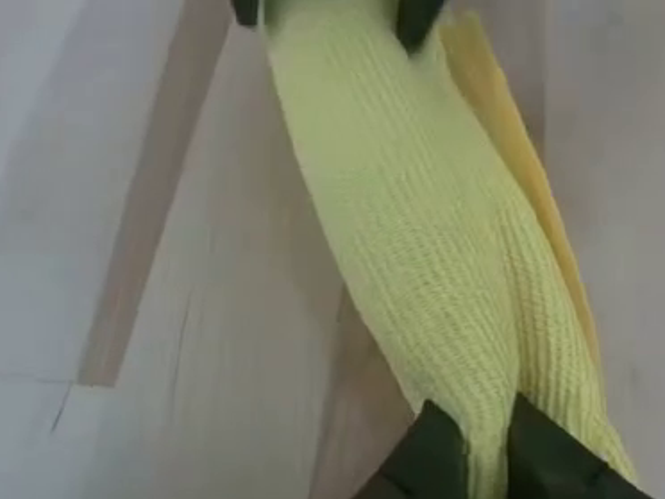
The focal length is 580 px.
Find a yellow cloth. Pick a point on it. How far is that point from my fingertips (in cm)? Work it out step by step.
Where the fingertips would meet: at (461, 420), depth: about 10.9 cm
Yellow cloth: at (453, 270), depth: about 10.6 cm
Forward = object depth - fingertip depth = 10.6 - 10.9 = -0.3 cm
Right of the fingertips: about -0.2 cm
Down from the fingertips: about -2.8 cm
Distance = sqrt(forward^2 + right^2 + down^2) = sqrt((-0.3)^2 + (-0.2)^2 + (-2.8)^2) = 2.8 cm
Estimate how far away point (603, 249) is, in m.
0.126
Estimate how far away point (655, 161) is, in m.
0.135
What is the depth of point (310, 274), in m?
0.118
